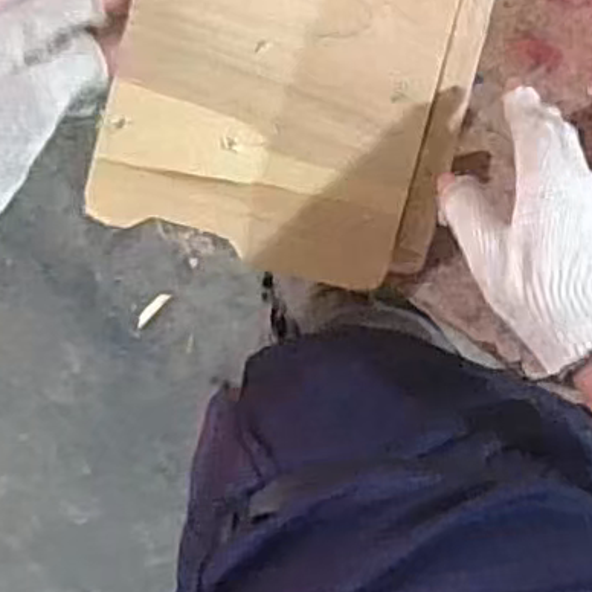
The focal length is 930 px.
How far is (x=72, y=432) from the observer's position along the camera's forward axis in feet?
4.59

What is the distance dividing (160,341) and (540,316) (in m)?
0.98

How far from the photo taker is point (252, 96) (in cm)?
54.6

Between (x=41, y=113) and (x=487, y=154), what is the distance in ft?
0.87

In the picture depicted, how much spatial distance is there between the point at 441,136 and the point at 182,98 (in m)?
0.16

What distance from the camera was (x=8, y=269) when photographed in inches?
51.92

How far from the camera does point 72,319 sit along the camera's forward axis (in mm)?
1352

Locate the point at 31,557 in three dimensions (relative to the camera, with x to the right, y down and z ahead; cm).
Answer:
(-36.4, 35.8, 143.5)

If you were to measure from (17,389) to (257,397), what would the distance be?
929 mm

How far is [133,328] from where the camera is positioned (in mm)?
1366

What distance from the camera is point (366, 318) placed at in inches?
22.54

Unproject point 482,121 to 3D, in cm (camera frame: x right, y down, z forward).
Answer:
(11.8, -11.1, 57.1)

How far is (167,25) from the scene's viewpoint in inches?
21.28

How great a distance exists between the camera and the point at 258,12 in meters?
0.53

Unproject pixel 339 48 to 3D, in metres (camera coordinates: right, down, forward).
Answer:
(0.025, -0.147, 0.535)

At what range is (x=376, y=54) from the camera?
1.752 feet
